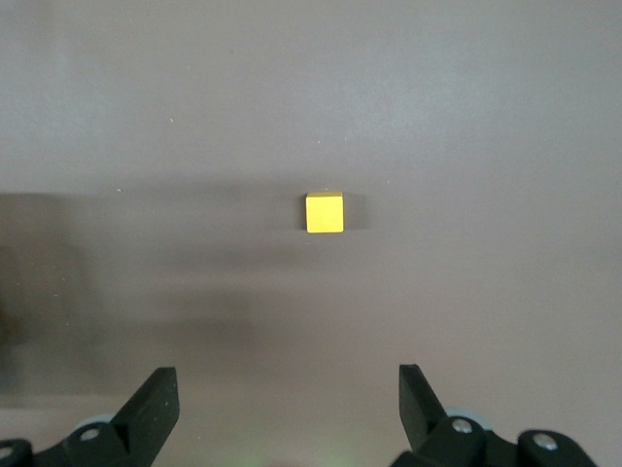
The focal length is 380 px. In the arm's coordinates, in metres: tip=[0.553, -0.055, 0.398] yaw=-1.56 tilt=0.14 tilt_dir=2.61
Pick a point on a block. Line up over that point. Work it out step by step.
Block: pixel (325, 206)
Where the gripper would land: (322, 216)
Gap right in the image ≈ 0.004 m
Gap up in the image ≈ 0.013 m
Image right, in the arm's axes = (cos(yaw), sin(yaw)) = (cos(-1.56), sin(-1.56)) = (0.011, -1.000)
Image up, in the arm's axes = (-sin(yaw), cos(yaw)) = (1.000, 0.011)
Move = gap right · image right + gap up · image up = 0.004 · (0.011, -1.000) + 0.013 · (1.000, 0.011) = (0.013, -0.004) m
Target = tip + move = (0.553, -0.055) + (0.013, -0.004) = (0.566, -0.059) m
Distance to move = √(0.013² + (-0.004)²) = 0.014 m
Lined up to begin with (within 0.02 m)? 0.014 < 0.02, so yes
